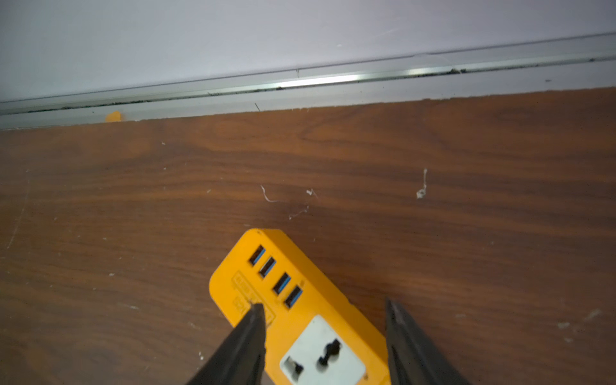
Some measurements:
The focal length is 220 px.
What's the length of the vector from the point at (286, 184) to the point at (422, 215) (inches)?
3.9 inches
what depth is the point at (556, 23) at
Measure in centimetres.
12.9 centimetres
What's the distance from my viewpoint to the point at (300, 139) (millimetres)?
173 millimetres
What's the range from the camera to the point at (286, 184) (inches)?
6.6 inches
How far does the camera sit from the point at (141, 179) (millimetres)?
206 millimetres
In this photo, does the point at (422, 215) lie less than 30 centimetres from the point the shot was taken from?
yes
